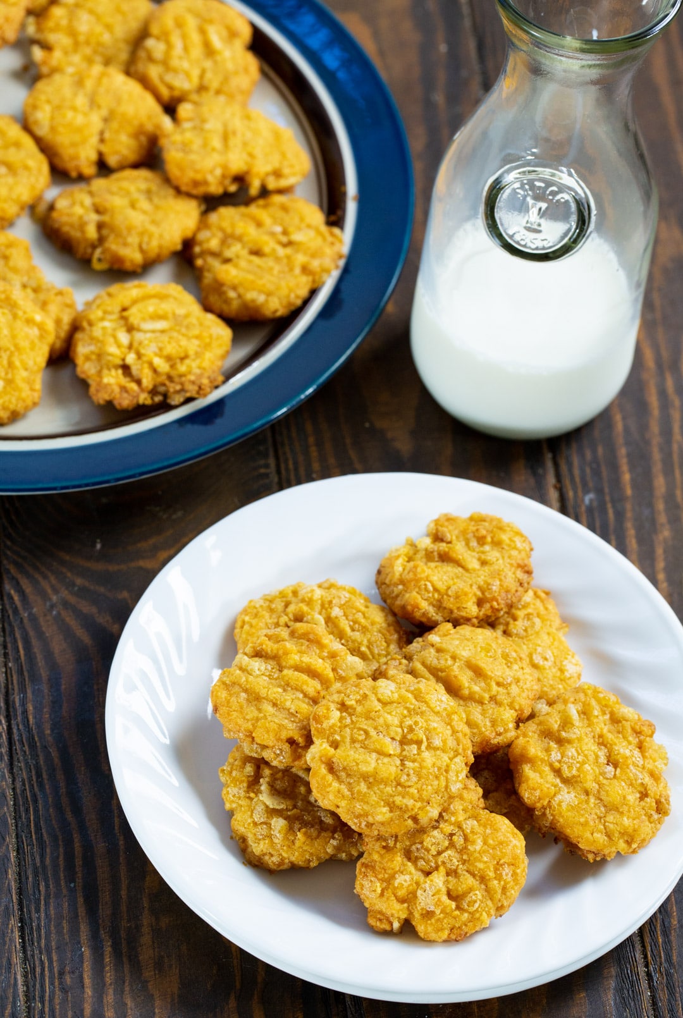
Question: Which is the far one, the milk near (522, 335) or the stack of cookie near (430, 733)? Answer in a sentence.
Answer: Between the milk near (522, 335) and the stack of cookie near (430, 733), the more distant from the lens is the milk.

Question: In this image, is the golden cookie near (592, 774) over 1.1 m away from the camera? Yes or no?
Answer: No.

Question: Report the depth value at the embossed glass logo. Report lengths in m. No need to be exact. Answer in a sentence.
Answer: In this image, the depth of the embossed glass logo is roughly 0.59 m.

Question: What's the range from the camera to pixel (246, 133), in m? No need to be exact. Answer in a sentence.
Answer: Relative to the camera, pixel (246, 133) sits at a depth of 0.66 m.

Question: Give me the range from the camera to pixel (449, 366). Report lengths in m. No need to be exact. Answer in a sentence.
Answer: Seen from the camera, pixel (449, 366) lies at a depth of 0.63 m.

